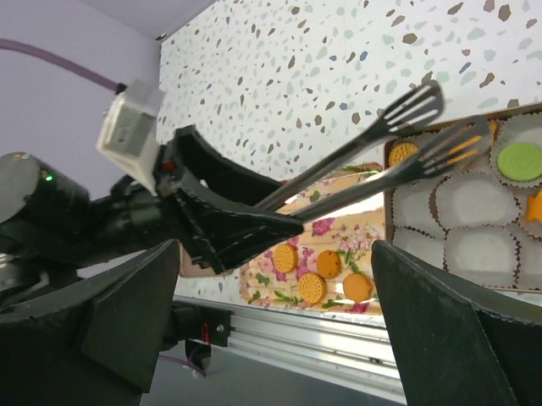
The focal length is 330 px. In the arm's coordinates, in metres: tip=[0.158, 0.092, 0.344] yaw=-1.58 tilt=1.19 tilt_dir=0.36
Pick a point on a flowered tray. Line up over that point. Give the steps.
Flowered tray: at (349, 233)
Where the gripper would land: (459, 257)
Error right in the picture ≈ -0.150 m
Error up in the picture ≈ 0.040 m
Picture right, in the arm's axes = (cos(yaw), sin(yaw)) = (cos(-1.58), sin(-1.58)) = (-0.009, -1.000)
Picture up, in the arm's axes = (-sin(yaw), cos(yaw)) = (1.000, -0.009)
Move = error right · picture right + error up · picture up = -0.150 · (-0.009, -1.000) + 0.040 · (1.000, -0.009) = (0.041, 0.150) m
Goal = tip + move = (0.158, 0.092) + (0.041, 0.150) = (0.199, 0.242) m
Distance to move = √(0.041² + 0.150²) = 0.156 m
Lined up to begin with (within 0.02 m)? 0.156 ≥ 0.02, so no
